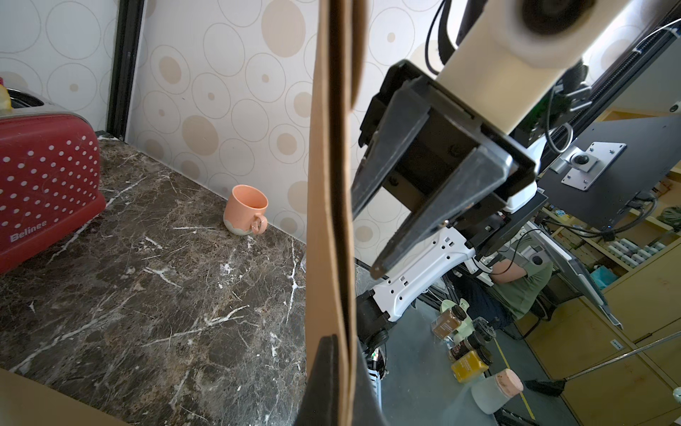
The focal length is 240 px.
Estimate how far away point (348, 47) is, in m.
0.063
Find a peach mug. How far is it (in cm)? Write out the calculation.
Pixel: (245, 211)
Endpoints: (245, 185), (245, 235)
Apparent size = 235 - 185 = 50 px
True size: about 11.9 cm
Depth = focal length * true size / apparent size = 240 * 11.9 / 50 = 57.1 cm
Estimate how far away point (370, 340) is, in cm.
45.2
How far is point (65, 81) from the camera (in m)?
0.514
